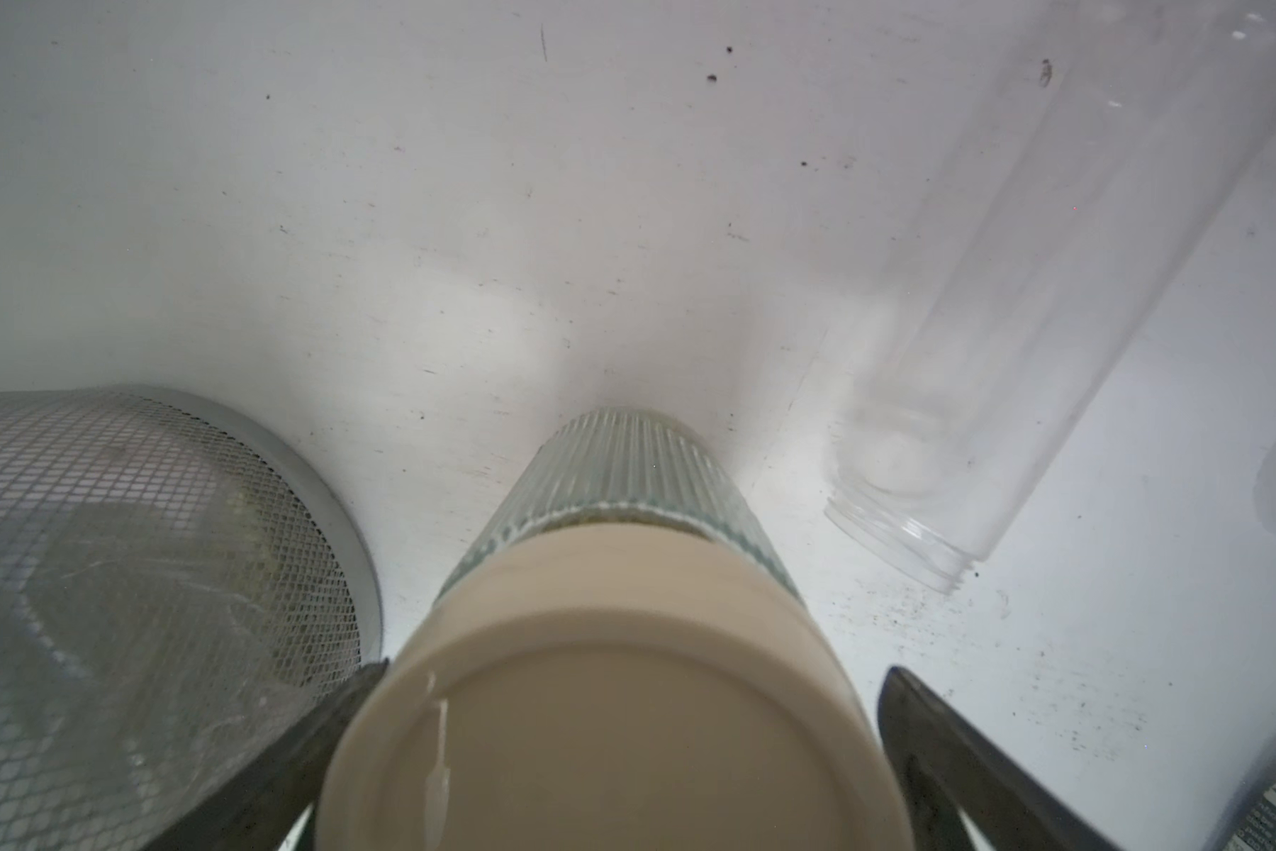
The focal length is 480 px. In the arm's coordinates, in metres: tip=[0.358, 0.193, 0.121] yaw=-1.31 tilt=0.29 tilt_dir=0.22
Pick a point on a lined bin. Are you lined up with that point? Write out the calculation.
Lined bin: pixel (131, 552)
Spot straight below the gripper: (631, 498)
Error right in the image ≈ -0.136 m
Error up in the image ≈ 0.011 m (as if seen from straight overhead; perspective puts the point's pixel below the landing spot)
Image right, in the arm's axes = (cos(yaw), sin(yaw)) = (cos(-1.31), sin(-1.31)) = (0.258, -0.966)
Image up, in the arm's axes = (-sin(yaw), cos(yaw)) = (0.966, 0.258)
Move = error right · image right + error up · image up = -0.136 · (0.258, -0.966) + 0.011 · (0.966, 0.258) = (-0.024, 0.134) m
New position = tip + move = (0.358, 0.193) + (-0.024, 0.134) = (0.334, 0.327) m
Length of the move = √((-0.024)² + 0.134²) = 0.136 m
Lined up (within 0.02 m)? 0.136 ≥ 0.02, so no
